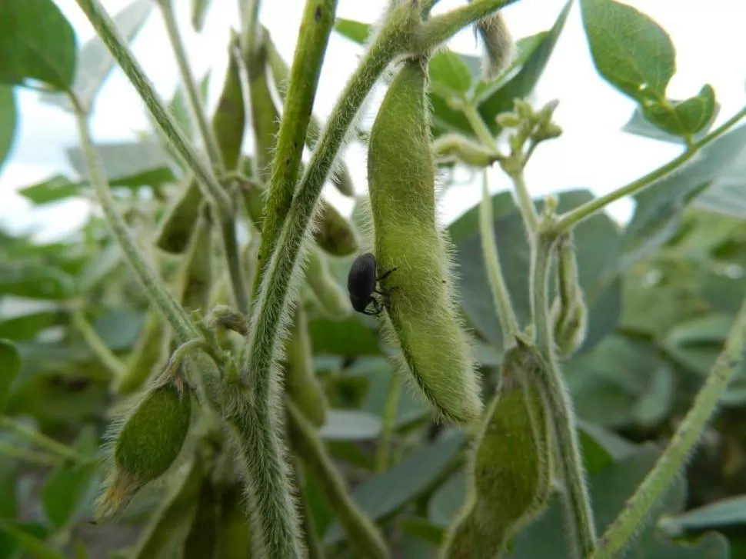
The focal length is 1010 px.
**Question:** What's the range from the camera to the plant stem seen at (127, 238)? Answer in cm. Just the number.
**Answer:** 13.1

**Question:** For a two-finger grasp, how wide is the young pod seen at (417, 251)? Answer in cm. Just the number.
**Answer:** 0.8

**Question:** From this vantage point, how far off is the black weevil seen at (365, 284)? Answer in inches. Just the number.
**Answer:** 4.7

